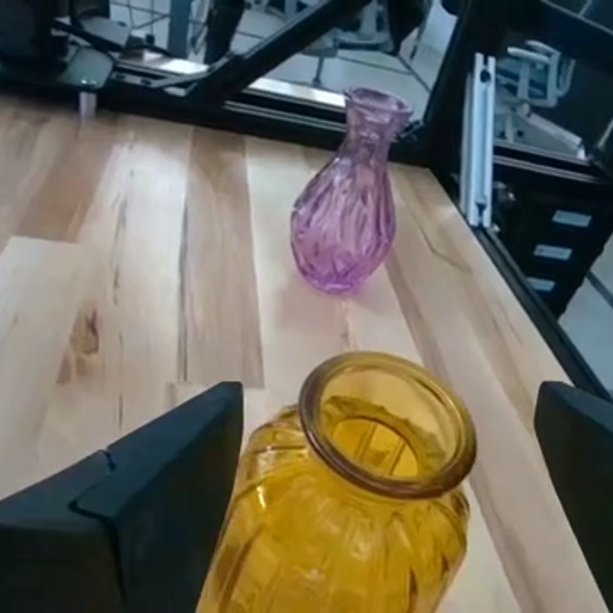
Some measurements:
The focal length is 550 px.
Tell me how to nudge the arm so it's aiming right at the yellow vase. left by 1.1 cm, down by 2.4 cm
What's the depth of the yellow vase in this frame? 10.8 cm
